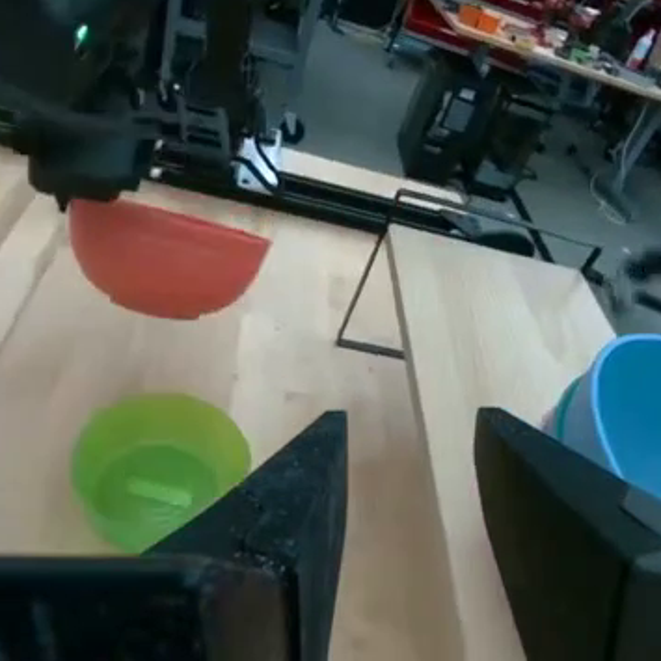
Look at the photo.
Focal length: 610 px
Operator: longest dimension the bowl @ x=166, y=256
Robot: 12 centimeters
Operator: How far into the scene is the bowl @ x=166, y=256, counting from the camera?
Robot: 39 centimeters
